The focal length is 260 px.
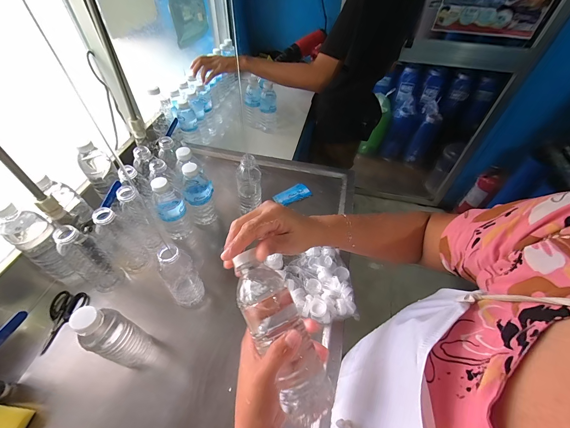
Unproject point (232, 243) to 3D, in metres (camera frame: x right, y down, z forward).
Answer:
(-0.055, 0.031, 0.273)

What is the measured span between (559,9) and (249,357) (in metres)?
1.587

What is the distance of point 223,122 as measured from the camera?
1.123 meters

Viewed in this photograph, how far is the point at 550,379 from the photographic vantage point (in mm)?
168

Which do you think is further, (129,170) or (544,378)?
(129,170)

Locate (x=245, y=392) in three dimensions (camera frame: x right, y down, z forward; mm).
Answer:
(-37, 167, 247)

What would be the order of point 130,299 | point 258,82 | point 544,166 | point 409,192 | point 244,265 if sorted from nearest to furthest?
1. point 244,265
2. point 130,299
3. point 258,82
4. point 544,166
5. point 409,192

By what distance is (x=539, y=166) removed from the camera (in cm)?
125.3

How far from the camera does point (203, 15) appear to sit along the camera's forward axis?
983 millimetres

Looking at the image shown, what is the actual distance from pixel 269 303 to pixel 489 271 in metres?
0.224

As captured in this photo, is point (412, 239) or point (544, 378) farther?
point (412, 239)

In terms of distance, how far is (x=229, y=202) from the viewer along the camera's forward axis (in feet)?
2.298

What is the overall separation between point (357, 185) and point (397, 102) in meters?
0.837

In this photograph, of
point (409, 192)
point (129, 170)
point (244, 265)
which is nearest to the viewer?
point (244, 265)

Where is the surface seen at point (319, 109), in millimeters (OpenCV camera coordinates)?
(135, -408, 1026)

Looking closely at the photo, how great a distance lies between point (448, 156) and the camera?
180.2 centimetres

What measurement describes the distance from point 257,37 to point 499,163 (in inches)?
61.10

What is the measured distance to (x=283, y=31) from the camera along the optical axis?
1.356 metres

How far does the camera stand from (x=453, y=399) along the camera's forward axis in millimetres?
210

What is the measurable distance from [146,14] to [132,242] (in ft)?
2.147

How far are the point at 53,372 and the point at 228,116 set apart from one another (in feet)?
3.228

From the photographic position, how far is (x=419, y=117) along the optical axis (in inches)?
79.37

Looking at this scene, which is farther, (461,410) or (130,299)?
(130,299)
